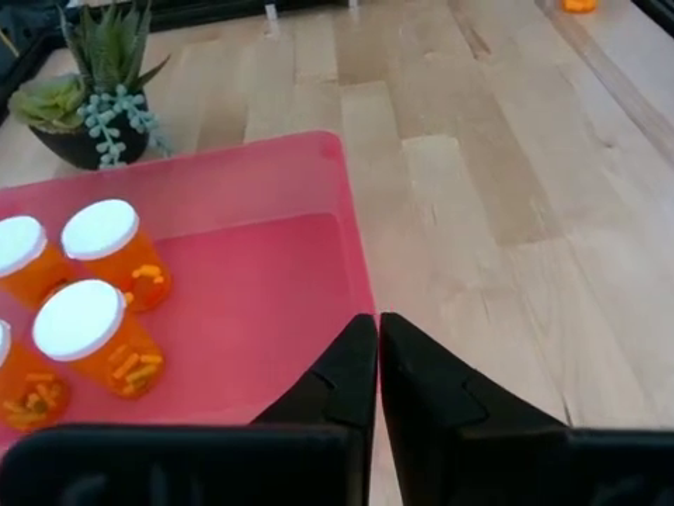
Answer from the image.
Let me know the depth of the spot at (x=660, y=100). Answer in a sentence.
The camera sees the spot at (x=660, y=100) at a depth of 0.389m.
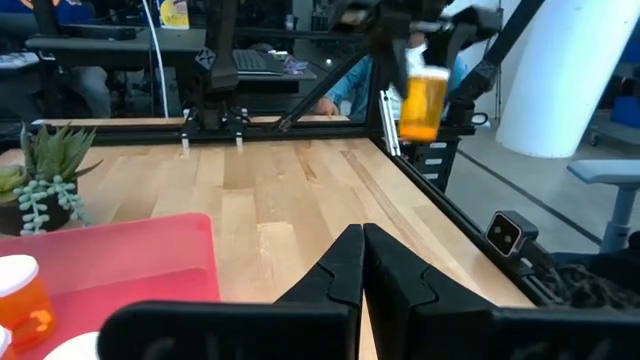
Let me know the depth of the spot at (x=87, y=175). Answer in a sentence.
The camera sees the spot at (x=87, y=175) at a depth of 0.519m.
